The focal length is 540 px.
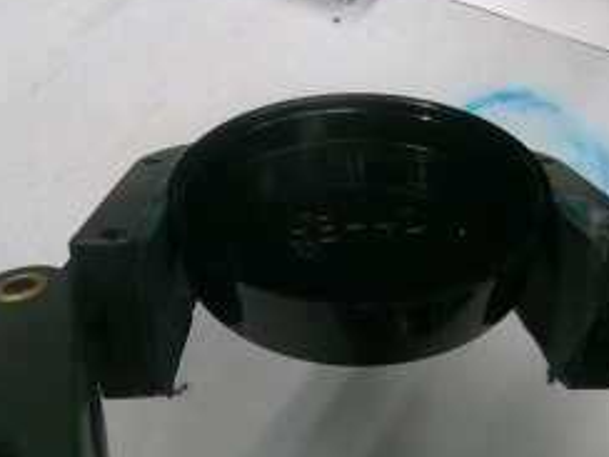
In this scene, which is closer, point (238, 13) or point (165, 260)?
point (165, 260)

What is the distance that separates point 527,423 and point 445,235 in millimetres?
56

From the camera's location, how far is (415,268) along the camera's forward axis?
91 millimetres

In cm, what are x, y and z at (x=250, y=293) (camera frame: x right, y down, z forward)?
(-0.7, 0.8, 6.9)

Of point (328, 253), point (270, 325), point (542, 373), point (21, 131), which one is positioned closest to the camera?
point (270, 325)

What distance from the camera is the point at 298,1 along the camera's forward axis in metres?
0.20

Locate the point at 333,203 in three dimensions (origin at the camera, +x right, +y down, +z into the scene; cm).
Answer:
(0.5, -0.5, 9.9)

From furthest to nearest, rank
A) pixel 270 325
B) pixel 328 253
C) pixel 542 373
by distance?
pixel 542 373, pixel 328 253, pixel 270 325

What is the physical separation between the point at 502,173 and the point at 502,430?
0.204ft

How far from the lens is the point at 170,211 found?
0.08 m

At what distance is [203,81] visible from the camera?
18.4cm

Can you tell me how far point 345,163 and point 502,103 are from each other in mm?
86

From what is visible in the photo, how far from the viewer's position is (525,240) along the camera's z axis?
0.255ft

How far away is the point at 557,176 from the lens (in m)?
0.09

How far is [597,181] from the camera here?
0.15 metres

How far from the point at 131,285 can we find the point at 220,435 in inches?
2.66

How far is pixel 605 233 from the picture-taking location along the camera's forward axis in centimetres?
7.2

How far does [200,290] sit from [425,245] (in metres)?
0.04

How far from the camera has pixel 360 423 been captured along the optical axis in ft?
0.41

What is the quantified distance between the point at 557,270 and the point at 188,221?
0.06 m

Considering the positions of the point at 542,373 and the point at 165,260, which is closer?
the point at 165,260

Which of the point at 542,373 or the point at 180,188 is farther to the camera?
the point at 542,373

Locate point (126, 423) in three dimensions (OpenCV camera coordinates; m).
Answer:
(-0.043, 0.047, 0.131)
